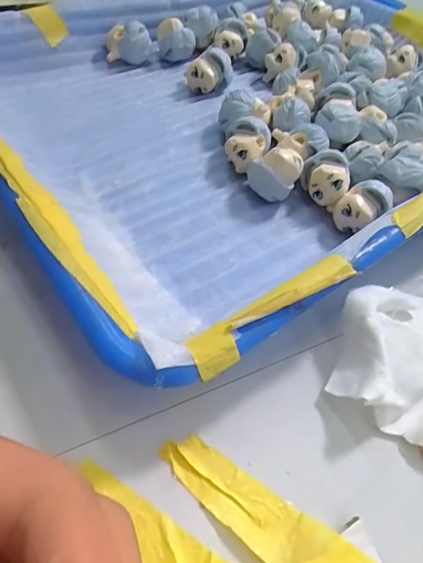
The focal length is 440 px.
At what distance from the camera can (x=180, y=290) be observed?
0.19 m

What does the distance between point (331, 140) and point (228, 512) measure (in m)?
0.19

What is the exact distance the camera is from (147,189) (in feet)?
0.72

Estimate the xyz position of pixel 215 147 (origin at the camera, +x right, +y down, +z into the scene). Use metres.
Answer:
(0.003, -0.075, 0.248)

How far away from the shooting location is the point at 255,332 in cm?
15.0

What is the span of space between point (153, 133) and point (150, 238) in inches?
3.01

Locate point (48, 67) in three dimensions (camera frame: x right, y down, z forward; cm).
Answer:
(-10.0, -13.2, 27.2)

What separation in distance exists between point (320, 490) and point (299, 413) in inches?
1.07

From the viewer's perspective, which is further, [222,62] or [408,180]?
[222,62]

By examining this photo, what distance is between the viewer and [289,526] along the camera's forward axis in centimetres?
14.0

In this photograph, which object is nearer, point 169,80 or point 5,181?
point 5,181

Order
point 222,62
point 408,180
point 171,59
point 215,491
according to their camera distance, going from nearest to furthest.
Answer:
point 215,491, point 408,180, point 222,62, point 171,59

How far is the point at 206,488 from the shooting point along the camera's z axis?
145 millimetres

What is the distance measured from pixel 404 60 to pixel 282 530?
0.981 feet

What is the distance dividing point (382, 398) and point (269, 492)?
50 mm

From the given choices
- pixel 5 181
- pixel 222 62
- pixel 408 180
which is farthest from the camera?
pixel 222 62

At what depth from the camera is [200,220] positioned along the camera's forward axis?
0.21m

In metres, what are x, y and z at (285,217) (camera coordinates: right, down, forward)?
(0.037, -0.032, 0.221)

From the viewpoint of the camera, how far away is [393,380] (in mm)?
161

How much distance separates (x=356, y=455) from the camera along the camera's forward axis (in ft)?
0.52

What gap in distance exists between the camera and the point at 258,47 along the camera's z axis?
29.4 cm

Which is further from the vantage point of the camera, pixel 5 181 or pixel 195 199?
pixel 195 199

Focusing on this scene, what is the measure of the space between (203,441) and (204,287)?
0.213 feet
